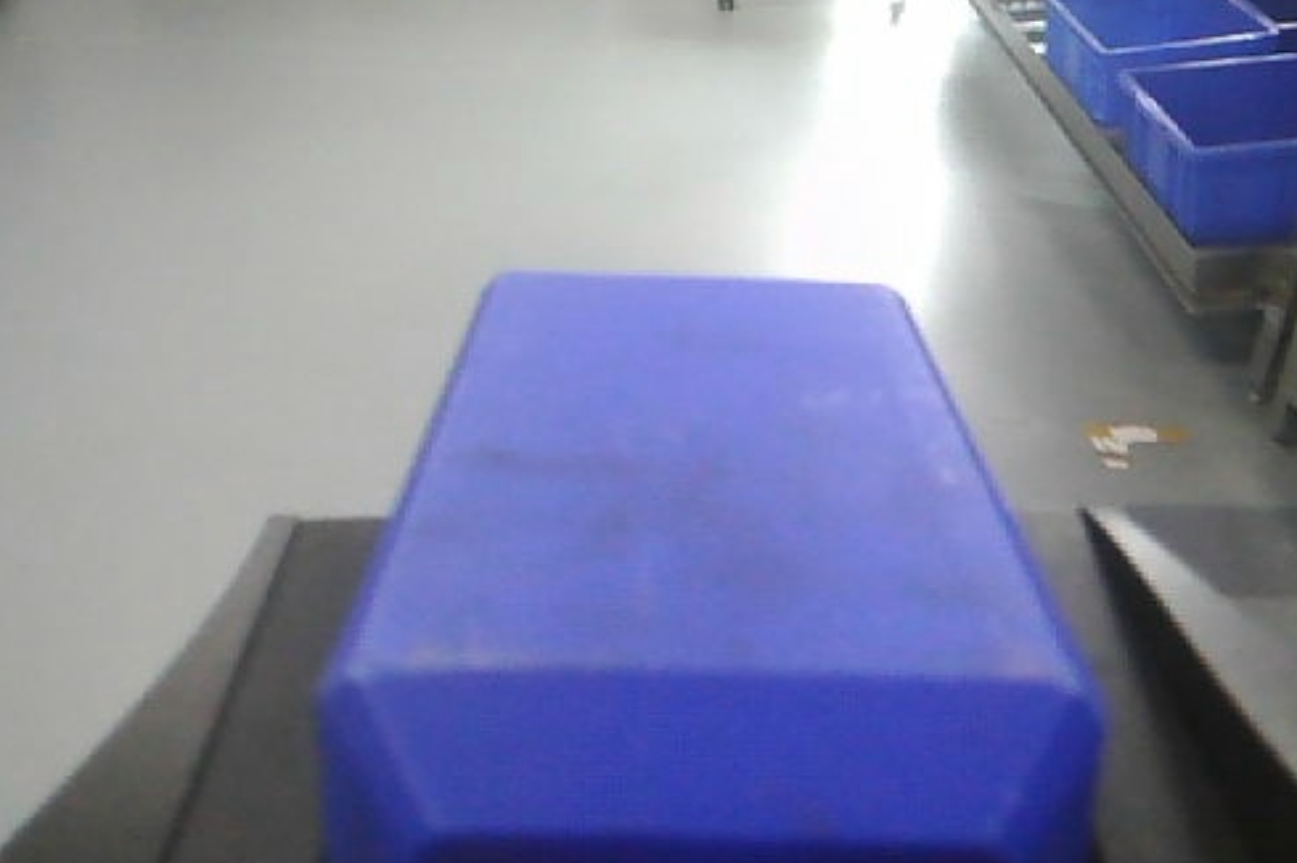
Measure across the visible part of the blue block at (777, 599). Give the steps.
Actual size ≈ 4.0 cm
Edge pixels: (358, 599), (1046, 599)
Size in the image = 1046 - 358 = 688 px
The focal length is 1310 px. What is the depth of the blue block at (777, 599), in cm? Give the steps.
Depth = focal length * actual size / size in the image = 1310 * 4.0 / 688 = 7.6 cm
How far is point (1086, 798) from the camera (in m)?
0.071
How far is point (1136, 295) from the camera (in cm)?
221.2
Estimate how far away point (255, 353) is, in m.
1.926
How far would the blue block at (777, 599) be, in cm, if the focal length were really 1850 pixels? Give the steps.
Depth = focal length * actual size / size in the image = 1850 * 4.0 / 688 = 10.8 cm
